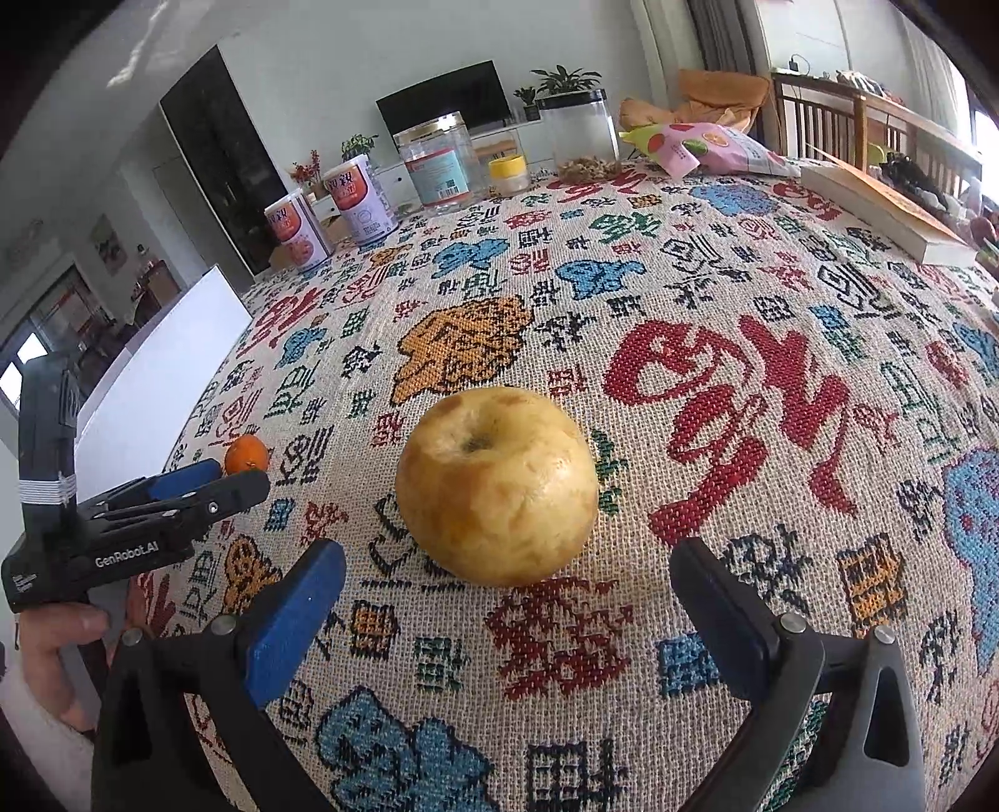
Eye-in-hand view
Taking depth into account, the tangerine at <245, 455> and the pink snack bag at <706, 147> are 0.506 m apart.
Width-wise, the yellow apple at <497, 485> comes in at 0.059 m.
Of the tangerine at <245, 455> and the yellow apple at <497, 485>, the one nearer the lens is the yellow apple.
